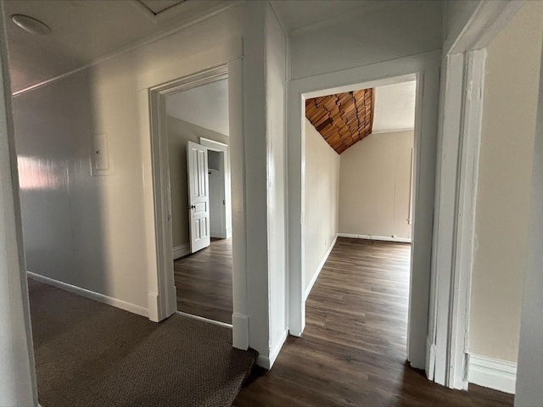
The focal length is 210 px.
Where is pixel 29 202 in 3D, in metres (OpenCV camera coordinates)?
(-2.95, -0.02, 2.56)

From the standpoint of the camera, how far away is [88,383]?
1300 mm

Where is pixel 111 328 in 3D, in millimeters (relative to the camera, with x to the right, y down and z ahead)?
(-1361, 1065, 1784)

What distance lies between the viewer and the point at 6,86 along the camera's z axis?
38 cm

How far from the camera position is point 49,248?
2.48m

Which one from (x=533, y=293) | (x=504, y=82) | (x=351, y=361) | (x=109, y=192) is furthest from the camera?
(x=109, y=192)

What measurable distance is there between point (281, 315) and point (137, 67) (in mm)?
2358

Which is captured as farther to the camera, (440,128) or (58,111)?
(58,111)

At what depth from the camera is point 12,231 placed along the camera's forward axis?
1.23 feet

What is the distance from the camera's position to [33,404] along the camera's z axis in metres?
0.40

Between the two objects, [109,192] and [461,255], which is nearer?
[461,255]

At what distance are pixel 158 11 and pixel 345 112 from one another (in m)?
2.27

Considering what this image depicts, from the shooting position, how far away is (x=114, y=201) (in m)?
1.98

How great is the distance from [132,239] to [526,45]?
3064 millimetres

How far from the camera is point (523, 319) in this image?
592 millimetres

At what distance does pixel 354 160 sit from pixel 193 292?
459 centimetres

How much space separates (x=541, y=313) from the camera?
53 centimetres

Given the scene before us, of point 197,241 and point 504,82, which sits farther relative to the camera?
point 197,241

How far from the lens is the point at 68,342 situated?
1.64 m

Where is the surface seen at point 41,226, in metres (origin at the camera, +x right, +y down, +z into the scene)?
(-2.74, 0.28, 2.51)

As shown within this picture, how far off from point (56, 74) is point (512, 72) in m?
3.63

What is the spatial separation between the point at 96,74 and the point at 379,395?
3341 millimetres

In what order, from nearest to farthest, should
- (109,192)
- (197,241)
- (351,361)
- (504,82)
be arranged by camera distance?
(504,82) < (351,361) < (109,192) < (197,241)
